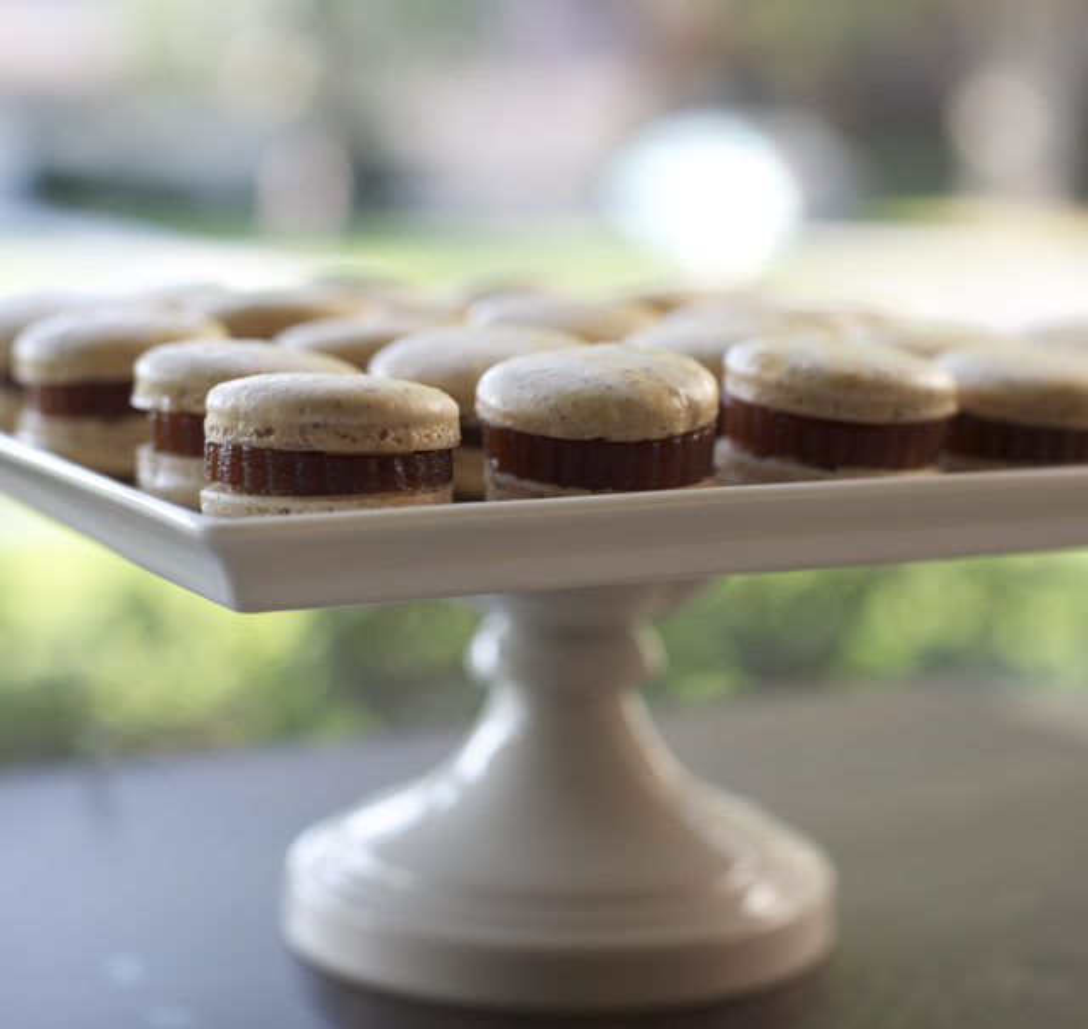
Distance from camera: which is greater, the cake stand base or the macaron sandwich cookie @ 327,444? The cake stand base
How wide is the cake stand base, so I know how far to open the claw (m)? 0.113 metres
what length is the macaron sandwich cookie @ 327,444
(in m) 0.044 metres
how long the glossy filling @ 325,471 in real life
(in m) 0.043 metres
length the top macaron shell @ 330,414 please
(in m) 0.043 metres
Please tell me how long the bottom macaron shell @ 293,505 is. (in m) 0.044 metres
